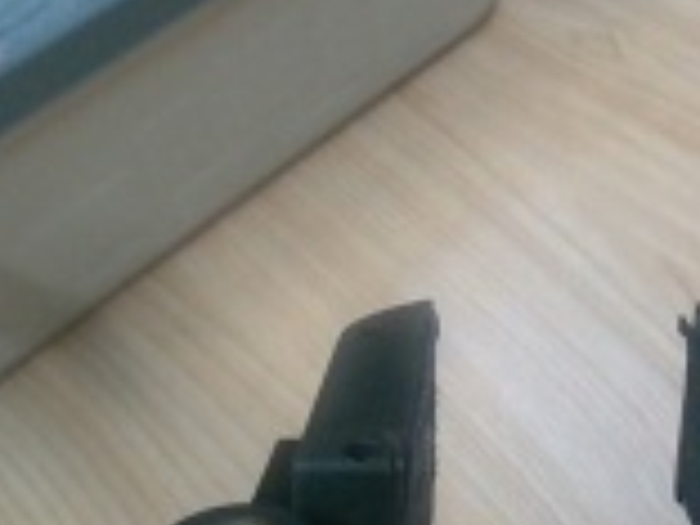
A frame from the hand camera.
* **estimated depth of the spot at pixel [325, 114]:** 12.4 in
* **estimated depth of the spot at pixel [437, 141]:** 12.4 in
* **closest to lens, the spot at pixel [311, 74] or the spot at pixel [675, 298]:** the spot at pixel [675, 298]
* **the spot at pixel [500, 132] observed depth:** 12.2 in
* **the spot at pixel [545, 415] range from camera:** 9.7 in
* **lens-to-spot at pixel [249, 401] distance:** 10.6 in
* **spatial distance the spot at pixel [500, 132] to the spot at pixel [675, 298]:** 3.3 in
